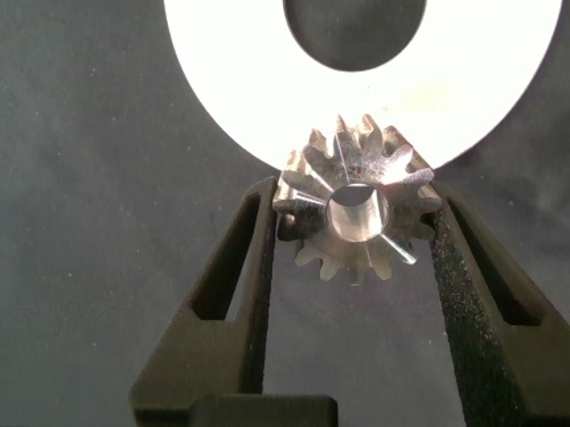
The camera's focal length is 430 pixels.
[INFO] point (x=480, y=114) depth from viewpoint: 15.5 cm
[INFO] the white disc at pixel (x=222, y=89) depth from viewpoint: 16.6 cm
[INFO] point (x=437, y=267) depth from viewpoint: 10.7 cm
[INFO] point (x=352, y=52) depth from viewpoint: 15.7 cm
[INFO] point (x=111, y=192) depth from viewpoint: 19.6 cm
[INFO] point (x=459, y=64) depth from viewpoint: 15.0 cm
